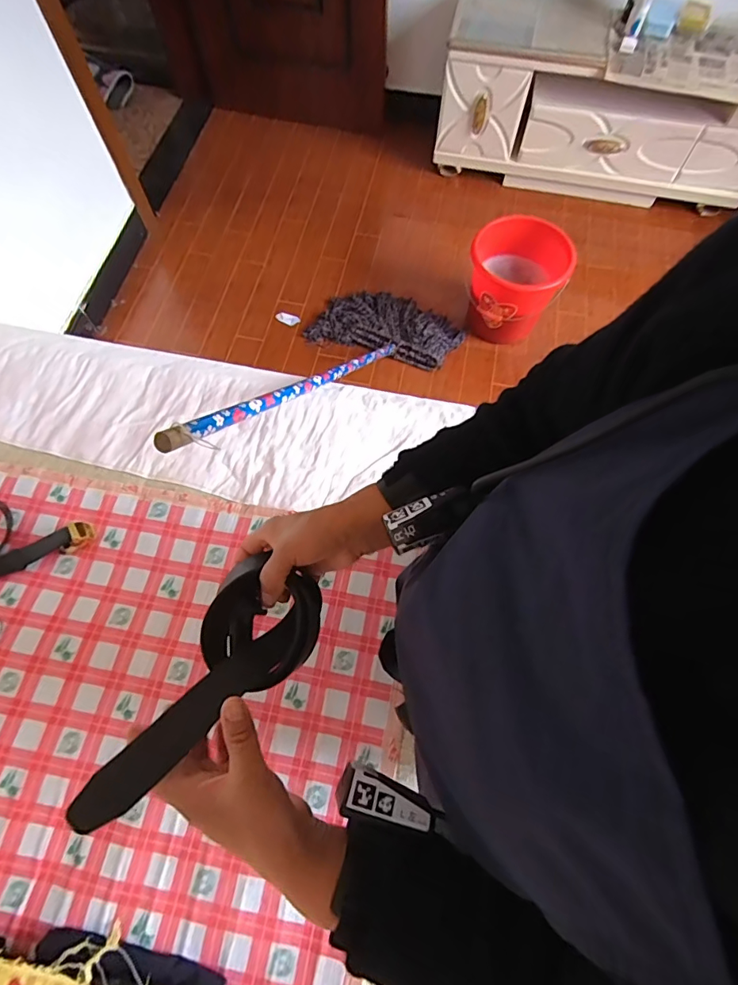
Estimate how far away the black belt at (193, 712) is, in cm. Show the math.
Opposite edges: (269, 556), (78, 834)
Real span ~ 26.0 cm
Apparent span = sqrt((269 - 78)**2 + (834 - 556)**2) = 337 px
Focal length ~ 470 px
Depth = focal length * real span / apparent span = 470 * 26.0 / 337 = 36.3 cm
